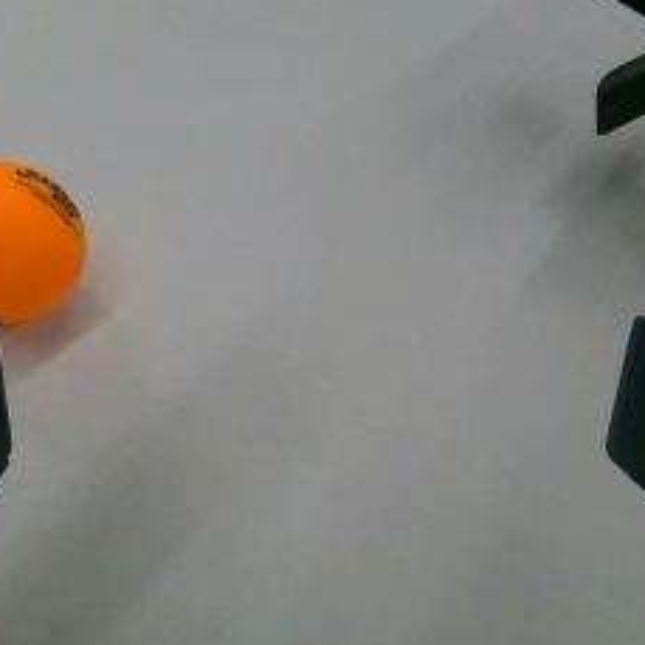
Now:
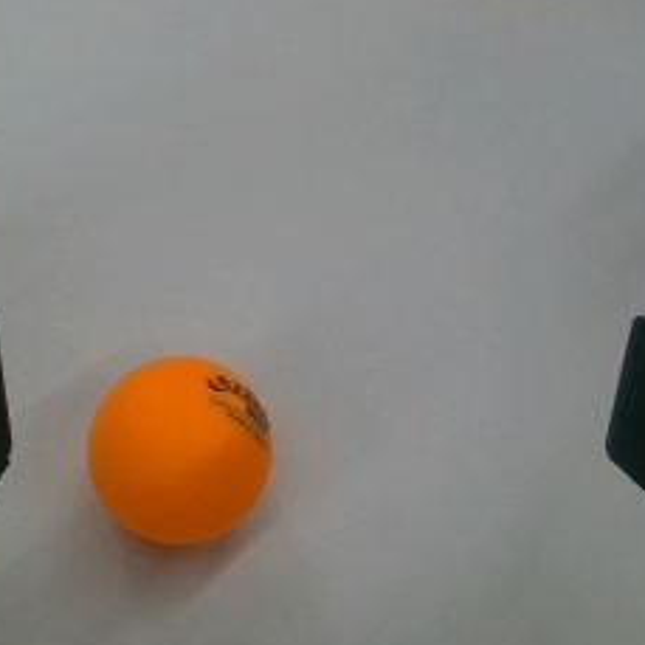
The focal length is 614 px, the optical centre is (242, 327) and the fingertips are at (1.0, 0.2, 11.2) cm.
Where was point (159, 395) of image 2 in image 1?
out of view
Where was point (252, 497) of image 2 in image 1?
[64, 273]
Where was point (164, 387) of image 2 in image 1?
out of view
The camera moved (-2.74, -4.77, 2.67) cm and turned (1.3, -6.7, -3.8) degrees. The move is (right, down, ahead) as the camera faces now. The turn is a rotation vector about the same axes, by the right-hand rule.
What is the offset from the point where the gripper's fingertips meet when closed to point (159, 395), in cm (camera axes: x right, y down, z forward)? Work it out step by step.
Match in image 1: out of view, so can't triangulate
Estimated depth ≈ 12.4 cm
Right of the camera = (x - centre x) × depth / focal length = (159 - 242) × 12.4 / 614 = -1.7 cm
Down from the camera = (y - centre y) × depth / focal length = (395 - 327) × 12.4 / 614 = 1.4 cm
From the fingertips = (right, down, depth) - fingertips = (-1.7, 1.4, 12.4) - (1.0, 0.2, 11.2) = (-2.7, 1.2, 1.2) cm
Between the fingers? maybe
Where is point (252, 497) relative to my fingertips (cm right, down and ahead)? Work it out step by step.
Match in image 1: (64, 273)
Lens distortion: small
Corrected for the turn = (64, 273) rotated by (-1.3, 6.7, 3.8) degrees = (143, 279)
Disparity in y = 279 - 497 = -218 px
Pixels from centre = 279 - 327 = -48 px
Depth = (focal length × move down - pixels from centre × move ahead) / disparity = (614 × (-4.77) - (-48) × 2.67) / (-218) = (-2928.78 - (-128.16)) / (-218) = -2800.62 / (-218) = 12.8 cm
Right of the camera = (x - centre x) × depth / focal length = (252 - 242) × 12.8 / 614 = 0.2 cm
Down from the camera = (y - centre y) × depth / focal length = (497 - 327) × 12.8 / 614 = 3.5 cm
From the fingertips = (right, down, depth) - fingertips = (0.2, 3.5, 12.8) - (1.0, 0.2, 11.2) = (-0.8, 3.3, 1.6) cm
Between the fingers? no
